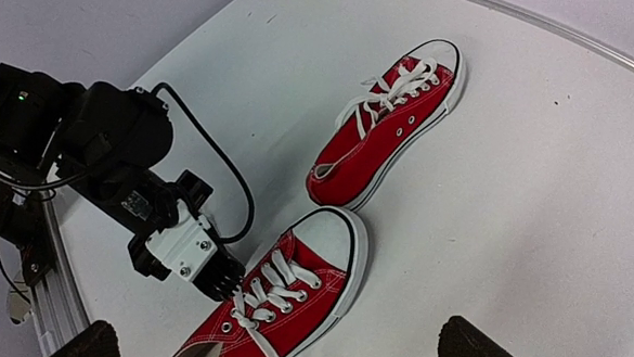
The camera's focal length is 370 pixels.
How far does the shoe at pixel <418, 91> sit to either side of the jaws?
14.1cm right
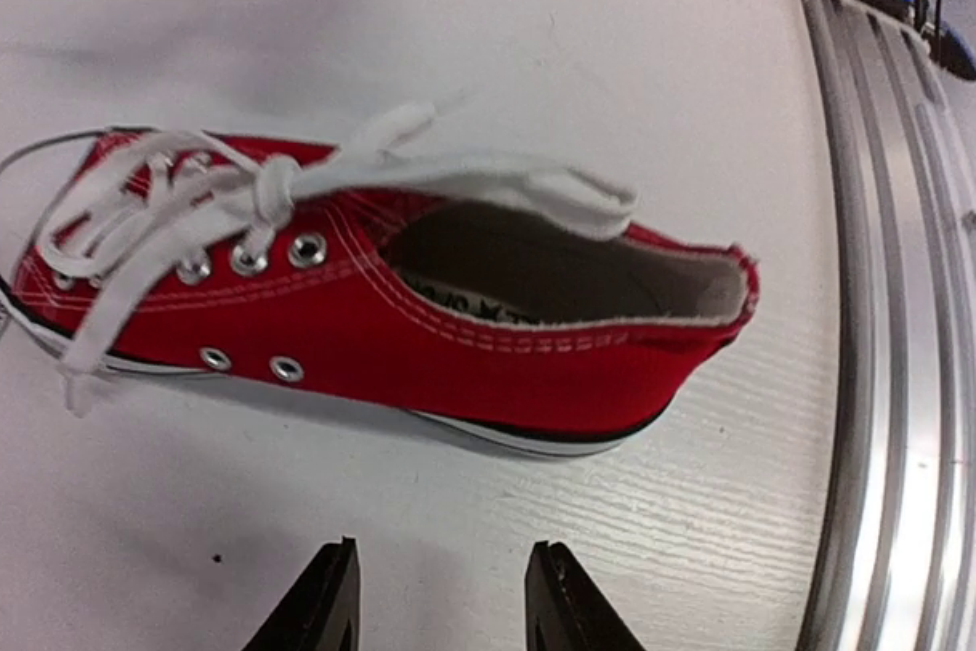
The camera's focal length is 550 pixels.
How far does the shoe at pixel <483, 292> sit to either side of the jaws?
0.8cm right
